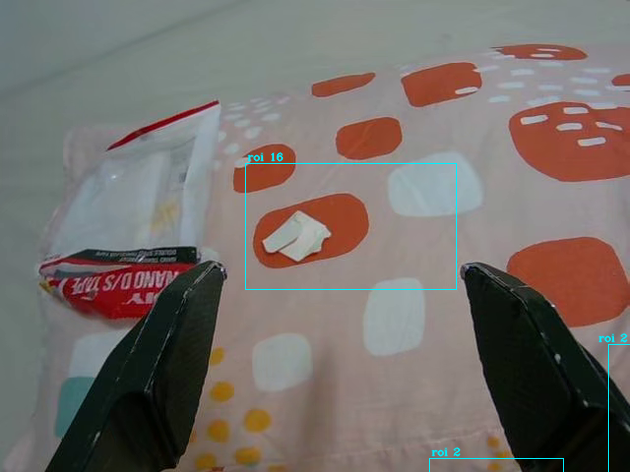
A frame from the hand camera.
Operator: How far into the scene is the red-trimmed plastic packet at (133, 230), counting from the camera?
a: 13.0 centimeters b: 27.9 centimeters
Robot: b: 27.9 centimeters
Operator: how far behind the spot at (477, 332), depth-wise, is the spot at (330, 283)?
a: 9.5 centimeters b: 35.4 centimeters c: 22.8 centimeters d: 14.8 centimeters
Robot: d: 14.8 centimeters
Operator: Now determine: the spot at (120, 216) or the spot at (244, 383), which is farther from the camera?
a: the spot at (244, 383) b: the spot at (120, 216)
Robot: b: the spot at (120, 216)
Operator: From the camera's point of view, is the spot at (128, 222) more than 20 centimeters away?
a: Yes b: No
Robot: a: Yes
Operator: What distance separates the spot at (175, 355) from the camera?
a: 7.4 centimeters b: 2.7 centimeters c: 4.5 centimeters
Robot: a: 7.4 centimeters
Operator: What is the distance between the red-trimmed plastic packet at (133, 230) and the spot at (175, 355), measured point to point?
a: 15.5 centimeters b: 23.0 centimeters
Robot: b: 23.0 centimeters
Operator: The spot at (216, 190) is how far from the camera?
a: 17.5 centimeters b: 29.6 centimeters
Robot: b: 29.6 centimeters
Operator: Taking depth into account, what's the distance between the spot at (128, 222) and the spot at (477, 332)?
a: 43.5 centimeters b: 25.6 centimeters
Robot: b: 25.6 centimeters
